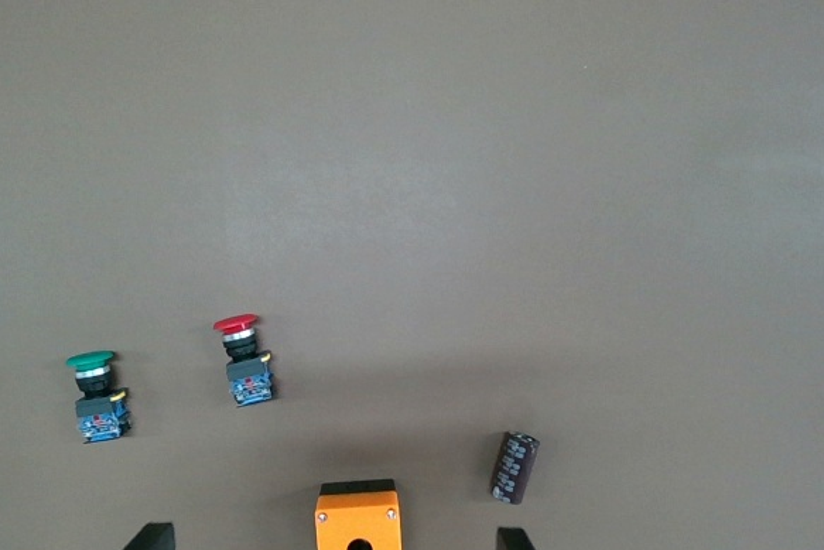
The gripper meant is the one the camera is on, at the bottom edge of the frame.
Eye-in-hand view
Tool tip moves 0.54 meters along its heading. Still short of the orange box seen at (359, 515) afterwards? Answer yes or no.
No
